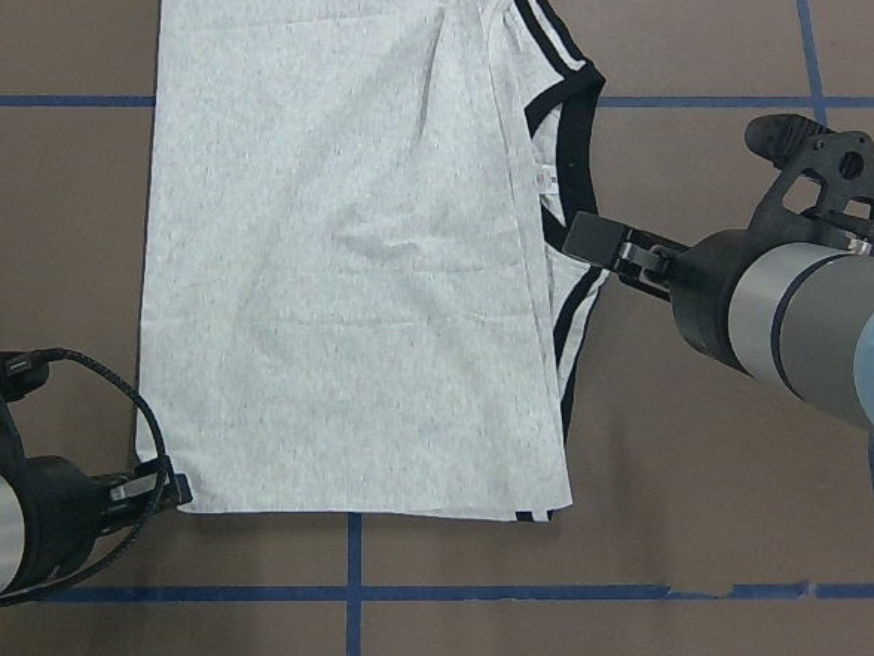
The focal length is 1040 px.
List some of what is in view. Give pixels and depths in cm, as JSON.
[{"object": "grey cartoon print t-shirt", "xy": [363, 302], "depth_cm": 82.7}]
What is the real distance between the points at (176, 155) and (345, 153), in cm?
14.1
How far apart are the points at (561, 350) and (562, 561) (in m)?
0.157
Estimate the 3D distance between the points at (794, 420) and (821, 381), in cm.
37.5
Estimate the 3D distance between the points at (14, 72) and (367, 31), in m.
0.309
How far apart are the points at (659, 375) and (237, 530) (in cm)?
34.6
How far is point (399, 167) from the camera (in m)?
0.869
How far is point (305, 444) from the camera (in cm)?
78.3
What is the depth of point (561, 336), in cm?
81.6
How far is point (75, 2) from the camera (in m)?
0.932
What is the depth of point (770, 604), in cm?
75.9
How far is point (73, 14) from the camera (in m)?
0.928
